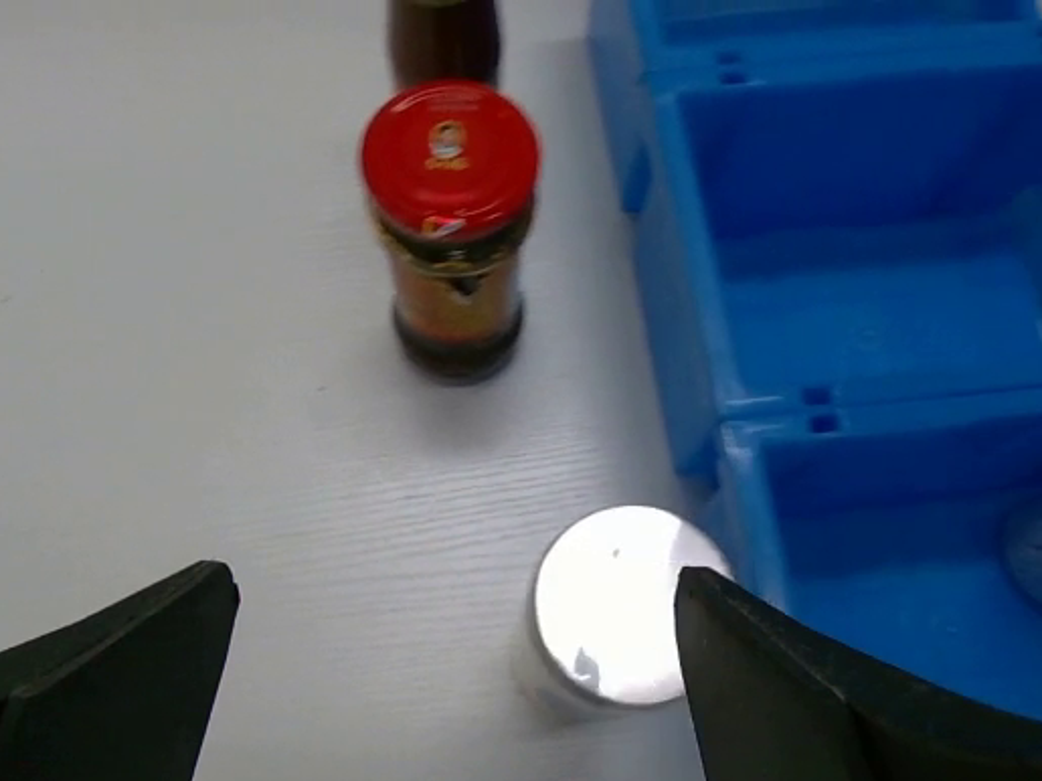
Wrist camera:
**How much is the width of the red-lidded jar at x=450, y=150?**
It measures about 55 millimeters.

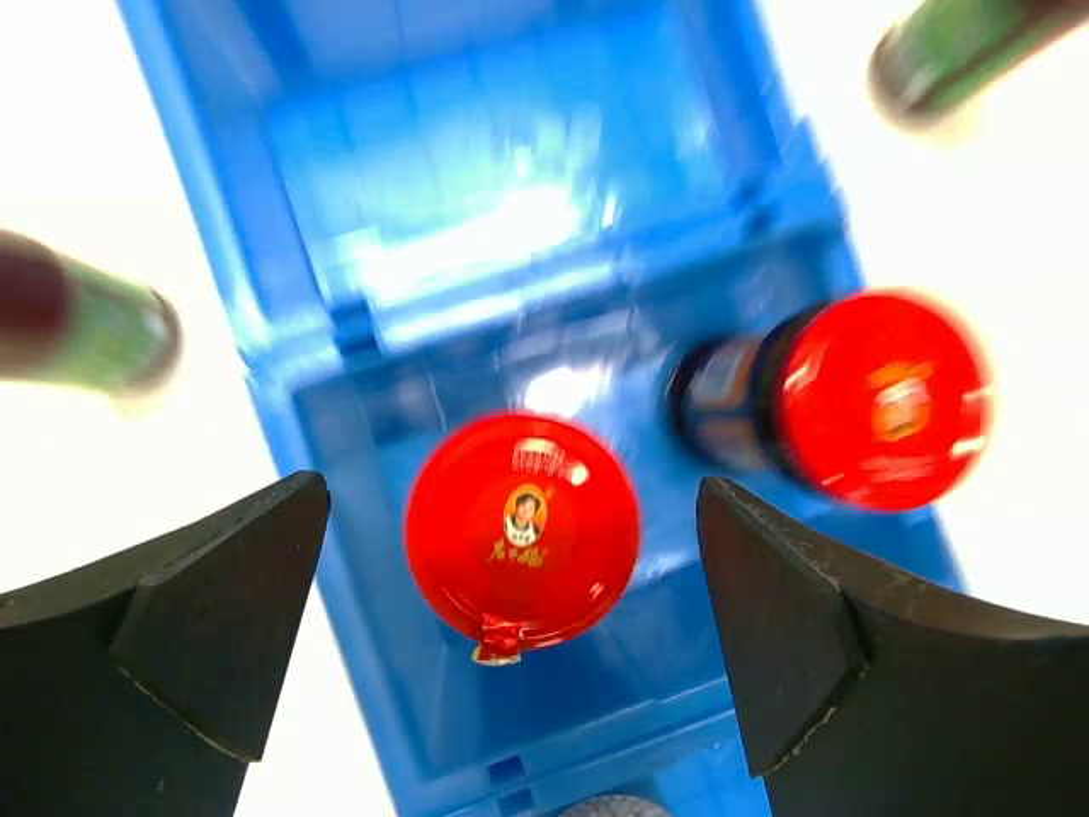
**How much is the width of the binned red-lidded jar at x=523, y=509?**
It measures about 66 millimeters.

